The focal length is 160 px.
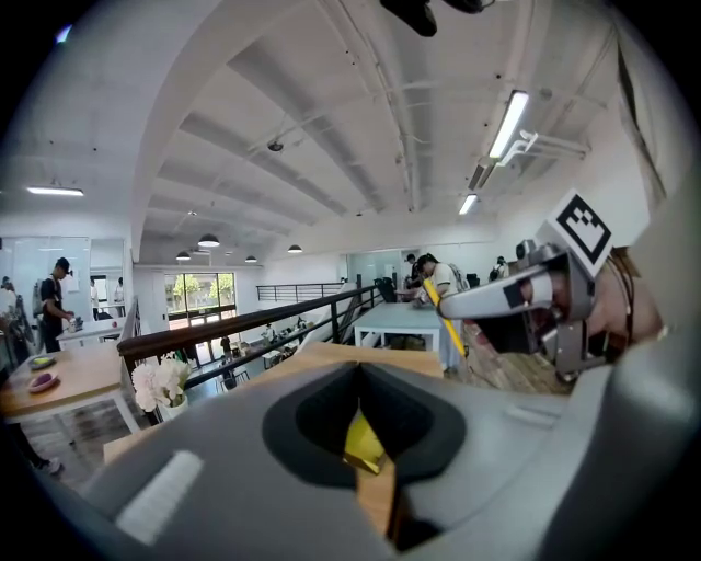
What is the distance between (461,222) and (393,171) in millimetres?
3072

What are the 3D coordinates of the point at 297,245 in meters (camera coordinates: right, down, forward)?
(-2.049, -1.210, 5.728)

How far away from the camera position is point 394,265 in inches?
244.83

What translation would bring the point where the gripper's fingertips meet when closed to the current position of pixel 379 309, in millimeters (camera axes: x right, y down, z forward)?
(332, 351, 2056)

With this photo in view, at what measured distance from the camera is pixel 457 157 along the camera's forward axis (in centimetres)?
256.7

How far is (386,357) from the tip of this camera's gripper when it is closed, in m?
0.831

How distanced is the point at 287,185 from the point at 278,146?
8.543 feet

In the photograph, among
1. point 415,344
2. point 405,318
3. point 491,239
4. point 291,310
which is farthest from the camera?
point 491,239

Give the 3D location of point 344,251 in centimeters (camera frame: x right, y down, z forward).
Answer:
(-36.8, -107.4, 626.7)

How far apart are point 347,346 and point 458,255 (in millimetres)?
5423

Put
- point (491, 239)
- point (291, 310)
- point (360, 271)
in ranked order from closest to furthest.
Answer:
point (291, 310) < point (491, 239) < point (360, 271)

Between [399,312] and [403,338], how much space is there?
1.110m

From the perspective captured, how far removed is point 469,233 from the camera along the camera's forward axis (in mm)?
4770

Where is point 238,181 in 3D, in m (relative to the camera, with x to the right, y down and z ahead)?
(-2.909, -2.468, 3.287)

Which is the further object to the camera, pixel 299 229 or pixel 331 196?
pixel 299 229

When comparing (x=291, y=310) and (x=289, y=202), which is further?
(x=289, y=202)

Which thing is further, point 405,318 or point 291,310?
point 405,318

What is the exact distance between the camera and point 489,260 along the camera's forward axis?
15.031ft

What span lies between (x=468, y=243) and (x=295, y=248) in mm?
5990

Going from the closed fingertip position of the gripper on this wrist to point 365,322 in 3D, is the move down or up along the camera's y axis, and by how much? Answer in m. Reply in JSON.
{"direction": "down", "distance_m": 0.381}

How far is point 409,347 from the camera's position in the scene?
8.068 feet

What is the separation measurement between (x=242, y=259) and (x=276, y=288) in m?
2.195

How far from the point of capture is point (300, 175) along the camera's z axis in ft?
12.007

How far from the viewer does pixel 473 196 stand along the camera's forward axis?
306.1 centimetres

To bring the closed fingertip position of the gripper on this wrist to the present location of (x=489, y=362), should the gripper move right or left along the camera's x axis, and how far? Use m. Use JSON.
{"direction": "right", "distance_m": 1.788}

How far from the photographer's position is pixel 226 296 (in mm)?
6589

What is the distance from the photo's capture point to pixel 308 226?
264.18 inches
